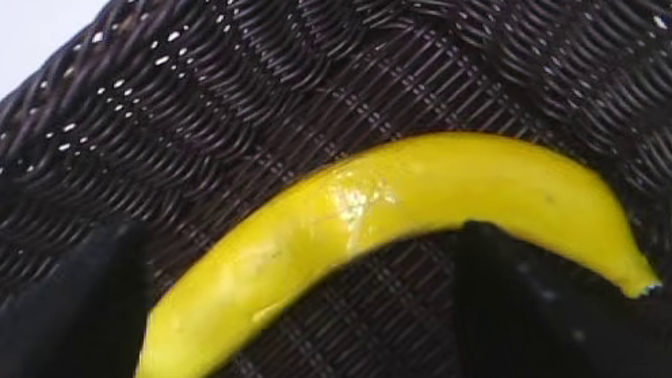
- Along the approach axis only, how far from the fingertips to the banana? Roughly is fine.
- 4in
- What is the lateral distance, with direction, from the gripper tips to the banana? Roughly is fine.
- right 3in
